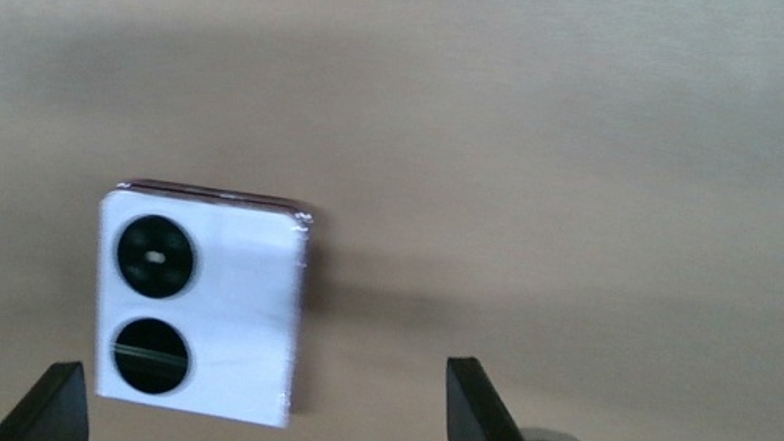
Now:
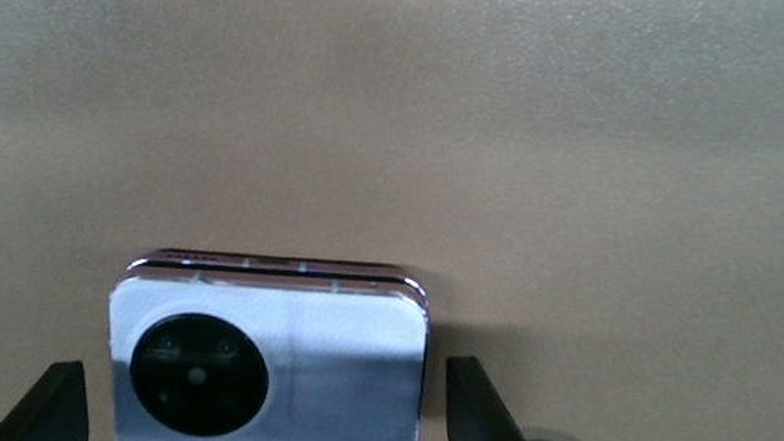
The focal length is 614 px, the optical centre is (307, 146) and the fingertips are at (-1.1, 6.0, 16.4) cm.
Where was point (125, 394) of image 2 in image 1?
[108, 266]
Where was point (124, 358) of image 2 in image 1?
[108, 241]
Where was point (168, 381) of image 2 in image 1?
[135, 259]
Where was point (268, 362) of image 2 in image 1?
[199, 251]
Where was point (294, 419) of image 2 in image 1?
[215, 292]
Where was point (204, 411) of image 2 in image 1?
[157, 282]
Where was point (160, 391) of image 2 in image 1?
[130, 265]
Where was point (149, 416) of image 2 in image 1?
[122, 282]
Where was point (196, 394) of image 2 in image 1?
[153, 269]
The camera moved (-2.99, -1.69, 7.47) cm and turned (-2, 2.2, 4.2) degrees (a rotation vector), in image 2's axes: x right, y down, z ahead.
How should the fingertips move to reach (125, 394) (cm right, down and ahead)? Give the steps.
Match in image 1: (108, 266)
Lens distortion: small
Without the rotation = (108, 266) rotated by (2, -2.2, -4.2) degrees = (92, 260)
Shift in y = 260 - 394 = -134 px
Pixels from centre = 260 - 146 = 114 px
Depth = (focal length * move down - pixels from centre * move ahead) / shift = (614 * (-1.69) - 114 * 7.47) / (-134) = (-1037.66 - 851.58) / (-134) = -1889.24 / (-134) = 14.1 cm
Right of the camera = (x - centre x) * depth / focal length = (125 - 307) * 14.1 / 614 = -4.2 cm
Down from the camera = (y - centre y) * depth / focal length = (394 - 146) * 14.1 / 614 = 5.7 cm
Offset = (right, down, depth) - fingertips = (-4.2, 5.7, 14.1) - (-1.1, 6.0, 16.4) = (-3.1, -0.3, -2.3) cm
Is that point where the fingertips would close? maybe
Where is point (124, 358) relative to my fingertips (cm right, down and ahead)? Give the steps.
Match in image 1: (108, 241)
Lens distortion: small
Without the rotation = (108, 241) rotated by (2, -2.2, -4.2) degrees = (90, 236)
Shift in y = 236 - 358 = -122 px
Pixels from centre = 236 - 146 = 90 px
Depth = (focal length * move down - pixels from centre * move ahead) / shift = (614 * (-1.69) - 90 * 7.47) / (-122) = (-1037.66 - 672.3) / (-122) = -1709.96 / (-122) = 14.0 cm
Right of the camera = (x - centre x) * depth / focal length = (124 - 307) * 14.0 / 614 = -4.2 cm
Down from the camera = (y - centre y) * depth / focal length = (358 - 146) * 14.0 / 614 = 4.8 cm
Offset = (right, down, depth) - fingertips = (-4.2, 4.8, 14.0) - (-1.1, 6.0, 16.4) = (-3.1, -1.2, -2.4) cm
Is that point where the fingertips would close? maybe
